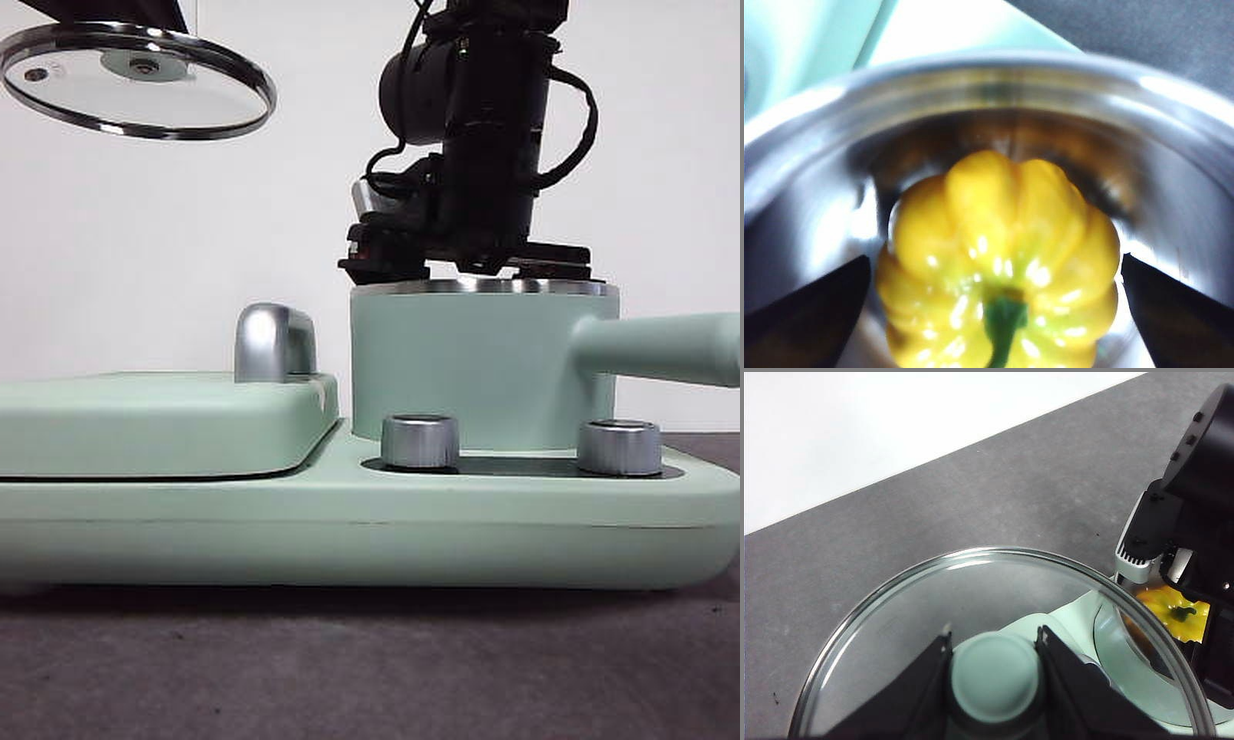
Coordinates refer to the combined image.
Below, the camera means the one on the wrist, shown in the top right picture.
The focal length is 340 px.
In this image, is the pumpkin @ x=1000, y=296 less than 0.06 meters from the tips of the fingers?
Yes
